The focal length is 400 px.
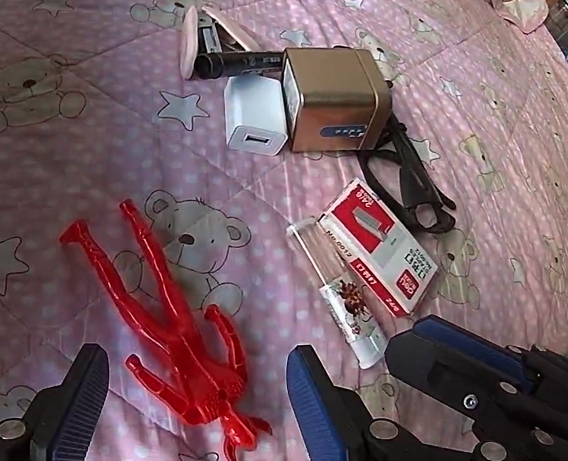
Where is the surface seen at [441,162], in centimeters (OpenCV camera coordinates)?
(12.6, -5.3, 29.1)

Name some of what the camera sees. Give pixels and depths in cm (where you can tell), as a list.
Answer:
- clear toothpick tube (339, 303)
- red staple box (381, 258): 20.6 cm
- white charger (255, 123): 20.3 cm
- pink bedspread (69, 8): 21.2 cm
- gold tin (332, 101): 19.7 cm
- black torch (236, 62): 19.5 cm

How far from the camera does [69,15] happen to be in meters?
0.209

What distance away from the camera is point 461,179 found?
0.983 feet

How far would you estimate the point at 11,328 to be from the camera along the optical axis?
0.130m

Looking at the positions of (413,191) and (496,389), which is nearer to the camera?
(496,389)

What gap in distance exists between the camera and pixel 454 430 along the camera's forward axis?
0.663 ft

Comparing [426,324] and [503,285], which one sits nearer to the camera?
[426,324]

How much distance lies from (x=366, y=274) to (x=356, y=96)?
9.3 centimetres

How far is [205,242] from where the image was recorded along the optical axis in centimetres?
18.3

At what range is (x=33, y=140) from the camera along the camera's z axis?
0.545ft

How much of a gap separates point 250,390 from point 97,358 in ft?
0.265

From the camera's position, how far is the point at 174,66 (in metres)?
0.223

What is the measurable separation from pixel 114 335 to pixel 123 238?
0.146 feet

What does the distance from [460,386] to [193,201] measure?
144 millimetres

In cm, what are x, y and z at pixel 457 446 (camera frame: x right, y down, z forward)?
(11.3, 12.6, 19.9)

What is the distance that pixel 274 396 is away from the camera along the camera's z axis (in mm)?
168

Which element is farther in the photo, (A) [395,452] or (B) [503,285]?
(B) [503,285]
